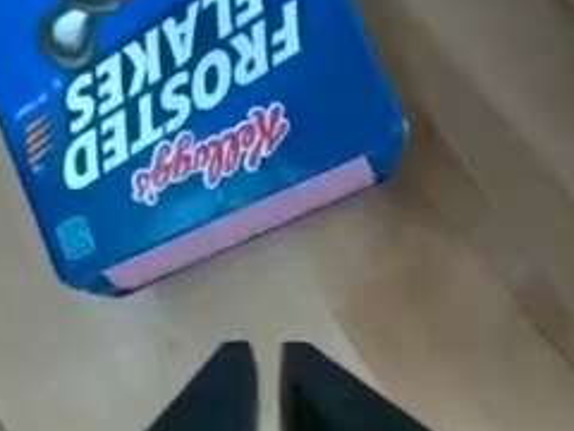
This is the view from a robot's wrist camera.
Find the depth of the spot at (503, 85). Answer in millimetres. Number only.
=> 180
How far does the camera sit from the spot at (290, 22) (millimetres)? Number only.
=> 143
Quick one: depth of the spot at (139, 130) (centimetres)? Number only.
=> 14.6
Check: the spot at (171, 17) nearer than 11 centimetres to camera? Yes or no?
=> no
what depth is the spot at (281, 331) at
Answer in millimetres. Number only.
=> 182
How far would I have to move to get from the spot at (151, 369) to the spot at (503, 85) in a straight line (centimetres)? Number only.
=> 10.4
